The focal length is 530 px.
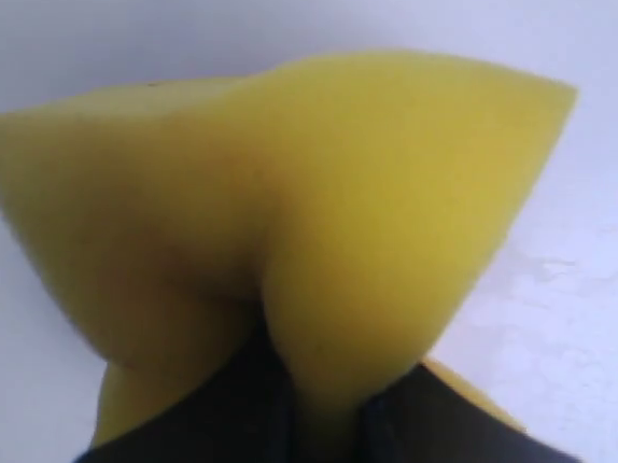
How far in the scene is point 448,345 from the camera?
17.3cm

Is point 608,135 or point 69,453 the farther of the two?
point 69,453

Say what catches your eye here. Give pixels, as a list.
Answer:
- sponge (295, 211)

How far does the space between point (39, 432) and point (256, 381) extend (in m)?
0.154

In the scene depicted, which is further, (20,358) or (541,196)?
(20,358)

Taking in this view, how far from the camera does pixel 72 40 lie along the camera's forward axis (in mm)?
179

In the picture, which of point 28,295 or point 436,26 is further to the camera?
point 28,295

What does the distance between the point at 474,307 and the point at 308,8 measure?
10.8cm

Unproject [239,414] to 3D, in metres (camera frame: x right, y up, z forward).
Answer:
(-0.010, -0.025, 0.074)

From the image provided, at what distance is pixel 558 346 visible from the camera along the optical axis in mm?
168

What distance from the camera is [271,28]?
168mm

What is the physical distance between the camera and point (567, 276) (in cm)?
16.5

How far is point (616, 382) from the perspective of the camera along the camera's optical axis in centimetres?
16.7

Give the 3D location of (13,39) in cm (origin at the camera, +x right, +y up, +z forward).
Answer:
(-10.1, 6.6, 18.2)

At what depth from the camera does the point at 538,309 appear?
0.167 m

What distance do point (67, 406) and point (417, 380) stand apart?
6.09 inches

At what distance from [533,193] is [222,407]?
12.4 cm

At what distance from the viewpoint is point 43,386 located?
198mm
